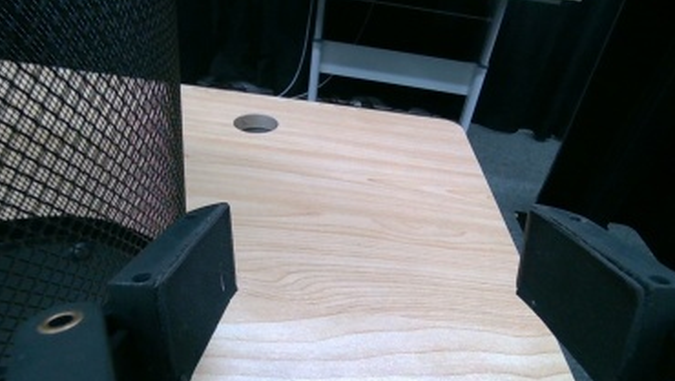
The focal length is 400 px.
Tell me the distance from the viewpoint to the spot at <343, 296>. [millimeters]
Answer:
258 mm
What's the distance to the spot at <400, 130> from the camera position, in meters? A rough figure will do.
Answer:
0.48 m
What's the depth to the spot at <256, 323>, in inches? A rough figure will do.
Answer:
9 in
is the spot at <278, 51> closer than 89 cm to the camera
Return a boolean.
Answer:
false
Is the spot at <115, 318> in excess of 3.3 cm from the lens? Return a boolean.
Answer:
true
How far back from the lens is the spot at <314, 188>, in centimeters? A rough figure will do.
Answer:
36 cm
